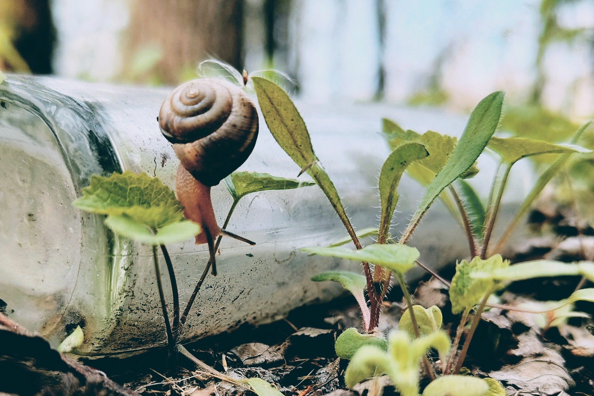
farther of the hairy plant stem at pixel 204,273 and the green leaf at pixel 462,153: hairy plant stem
the brown snail shell width (centimeters): 2.2
est. length of the green leaf at pixel 462,153 (centimeters): 3.8
approx. length of the hairy plant stem at pixel 204,273 (centimeters): 3.8
the green leaf at pixel 462,153 to the brown snail shell at pixel 210,127 dist (centimeters): 5.4
